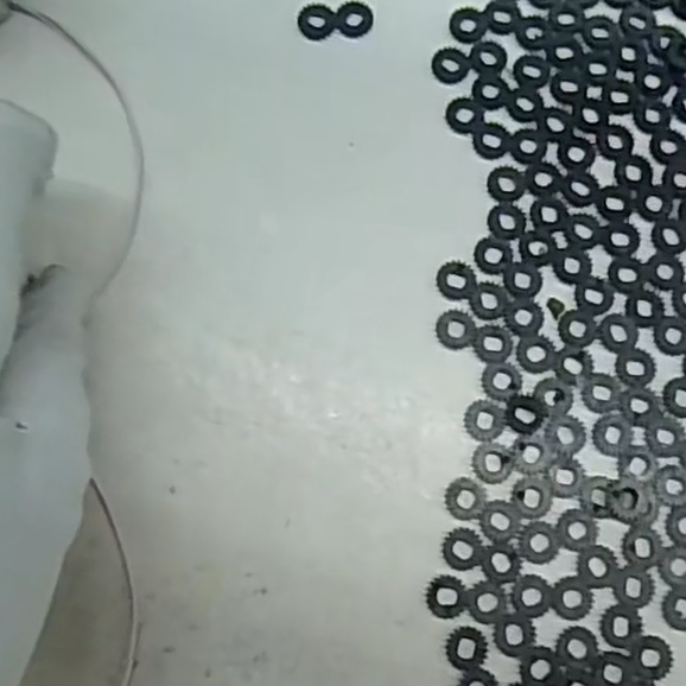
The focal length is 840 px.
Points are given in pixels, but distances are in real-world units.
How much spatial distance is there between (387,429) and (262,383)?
3.4 centimetres

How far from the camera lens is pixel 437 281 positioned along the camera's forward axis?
0.224 m

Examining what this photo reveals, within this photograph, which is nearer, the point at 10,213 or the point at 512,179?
the point at 10,213

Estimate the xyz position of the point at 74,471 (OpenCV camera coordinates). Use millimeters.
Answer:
(-55, 27, 173)

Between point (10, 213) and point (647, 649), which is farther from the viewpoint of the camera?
point (647, 649)

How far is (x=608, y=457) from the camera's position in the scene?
0.213 m

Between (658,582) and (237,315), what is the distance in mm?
127

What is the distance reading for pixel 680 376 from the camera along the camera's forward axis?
21.7 cm

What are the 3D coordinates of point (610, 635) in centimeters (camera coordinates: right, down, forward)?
(6.6, 7.3, 20.3)

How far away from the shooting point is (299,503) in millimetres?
213

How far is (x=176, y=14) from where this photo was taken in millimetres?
243

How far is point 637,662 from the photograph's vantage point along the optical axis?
0.659 ft

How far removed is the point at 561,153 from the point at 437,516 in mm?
105

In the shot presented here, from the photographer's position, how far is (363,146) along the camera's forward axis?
0.234 metres

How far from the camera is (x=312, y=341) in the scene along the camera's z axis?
0.222m

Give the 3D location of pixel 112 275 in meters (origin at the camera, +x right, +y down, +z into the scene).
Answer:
(-0.060, -0.017, 0.222)

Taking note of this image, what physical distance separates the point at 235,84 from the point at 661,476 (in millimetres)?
156

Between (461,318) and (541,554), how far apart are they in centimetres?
6.4

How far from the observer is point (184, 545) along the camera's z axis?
208 millimetres

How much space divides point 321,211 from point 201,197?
3.2cm

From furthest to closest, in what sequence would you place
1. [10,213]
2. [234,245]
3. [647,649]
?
[234,245] → [647,649] → [10,213]

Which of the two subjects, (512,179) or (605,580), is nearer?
(605,580)

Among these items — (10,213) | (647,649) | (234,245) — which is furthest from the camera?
(234,245)
